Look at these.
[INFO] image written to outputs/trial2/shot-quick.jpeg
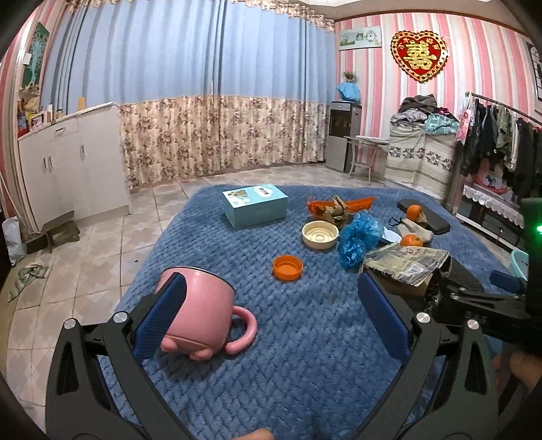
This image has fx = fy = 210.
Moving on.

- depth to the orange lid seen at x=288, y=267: 0.9 ft
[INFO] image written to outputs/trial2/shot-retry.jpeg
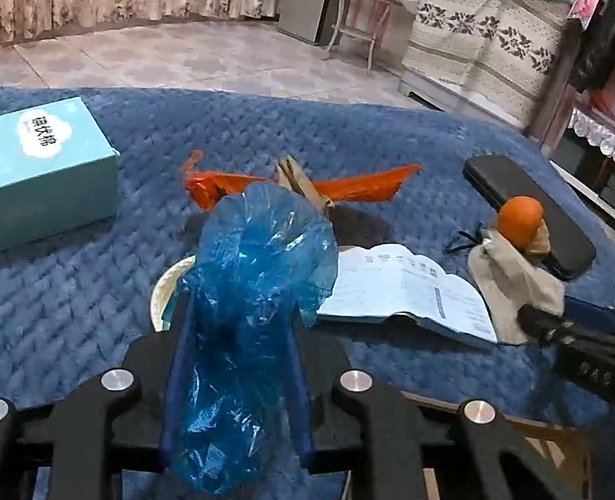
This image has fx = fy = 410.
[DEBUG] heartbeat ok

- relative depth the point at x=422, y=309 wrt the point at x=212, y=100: -0.4 ft
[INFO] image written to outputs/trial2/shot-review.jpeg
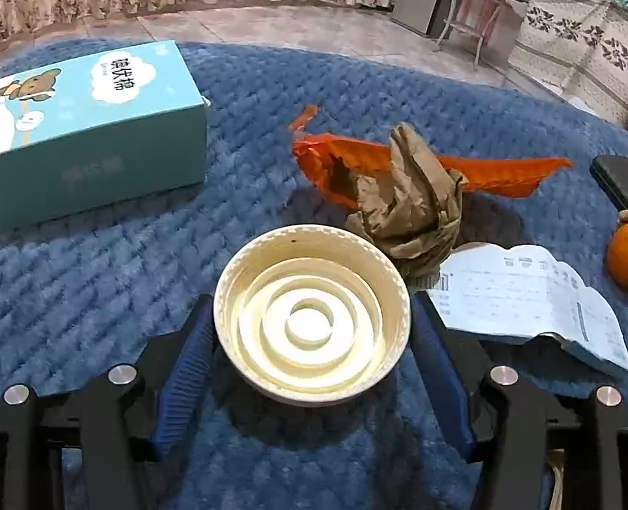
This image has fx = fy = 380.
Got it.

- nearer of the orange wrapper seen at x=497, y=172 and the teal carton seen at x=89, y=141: the teal carton
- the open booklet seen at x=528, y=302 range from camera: 0.5 ft
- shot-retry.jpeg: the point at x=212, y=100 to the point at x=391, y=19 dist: 7.9 ft
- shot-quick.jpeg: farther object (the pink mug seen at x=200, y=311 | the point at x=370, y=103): the point at x=370, y=103
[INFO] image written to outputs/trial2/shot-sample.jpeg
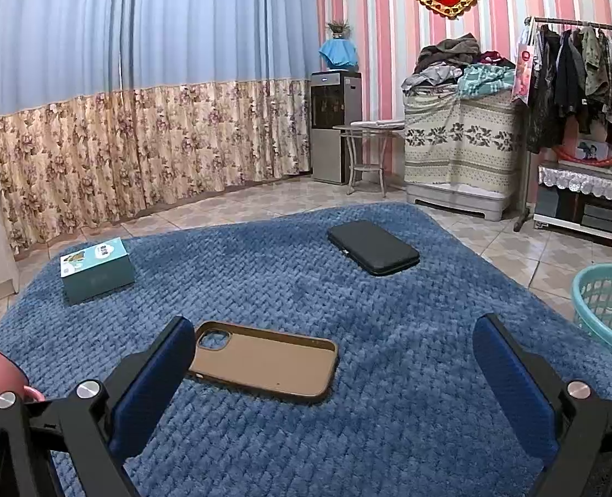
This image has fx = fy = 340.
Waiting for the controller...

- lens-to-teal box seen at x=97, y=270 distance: 1.3 ft
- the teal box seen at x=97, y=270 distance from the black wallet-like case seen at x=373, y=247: 1.3 ft
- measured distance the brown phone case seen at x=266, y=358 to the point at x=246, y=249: 0.8 ft
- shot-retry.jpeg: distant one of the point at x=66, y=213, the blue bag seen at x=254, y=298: the point at x=66, y=213
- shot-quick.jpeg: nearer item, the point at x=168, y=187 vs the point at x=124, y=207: the point at x=124, y=207
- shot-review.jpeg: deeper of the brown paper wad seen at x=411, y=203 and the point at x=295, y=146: the point at x=295, y=146
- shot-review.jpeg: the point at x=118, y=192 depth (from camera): 0.5 ft
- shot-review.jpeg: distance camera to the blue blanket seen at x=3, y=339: 0.4 ft
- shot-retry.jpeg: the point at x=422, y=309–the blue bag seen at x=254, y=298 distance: 0.4 ft
